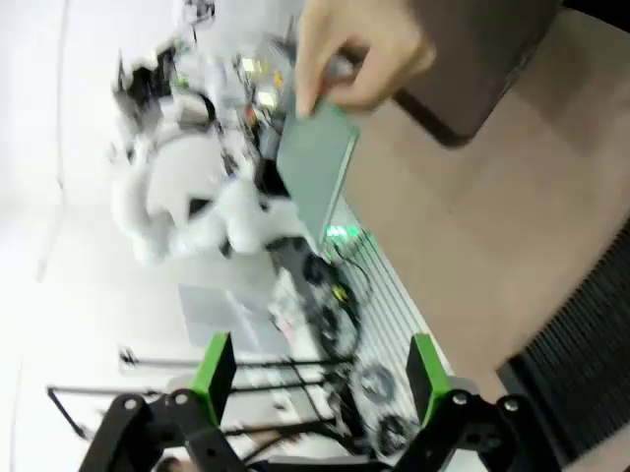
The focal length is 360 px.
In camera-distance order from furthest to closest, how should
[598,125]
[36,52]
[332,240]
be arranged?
[36,52]
[332,240]
[598,125]

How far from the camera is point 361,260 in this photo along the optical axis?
3.557ft

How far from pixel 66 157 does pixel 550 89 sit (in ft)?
12.548

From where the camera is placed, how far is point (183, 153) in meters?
3.272

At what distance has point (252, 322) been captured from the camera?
130.1cm

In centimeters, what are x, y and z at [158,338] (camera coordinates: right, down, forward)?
(-125.0, 75.5, 259.4)

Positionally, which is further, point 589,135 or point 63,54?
point 63,54

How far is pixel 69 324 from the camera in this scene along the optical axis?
2301mm

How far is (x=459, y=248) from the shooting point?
56.3 cm

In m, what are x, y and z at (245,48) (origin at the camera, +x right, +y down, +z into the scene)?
(-0.595, -1.710, 2.702)

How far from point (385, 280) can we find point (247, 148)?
1530 mm

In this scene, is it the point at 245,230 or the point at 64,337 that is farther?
the point at 64,337

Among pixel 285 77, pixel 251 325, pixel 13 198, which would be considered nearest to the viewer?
pixel 251 325

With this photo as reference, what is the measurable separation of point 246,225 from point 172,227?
0.297m

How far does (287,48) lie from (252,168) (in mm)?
890

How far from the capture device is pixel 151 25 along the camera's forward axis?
2.391 meters

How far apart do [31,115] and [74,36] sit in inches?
34.88

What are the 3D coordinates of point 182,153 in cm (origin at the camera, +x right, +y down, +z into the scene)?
(-130.8, -91.0, 327.2)

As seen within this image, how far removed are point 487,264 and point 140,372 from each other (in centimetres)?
255.7

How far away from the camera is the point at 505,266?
1.557 ft

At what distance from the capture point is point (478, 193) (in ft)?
1.724

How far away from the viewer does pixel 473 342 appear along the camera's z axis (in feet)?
1.699

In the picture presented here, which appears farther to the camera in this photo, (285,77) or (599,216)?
(285,77)
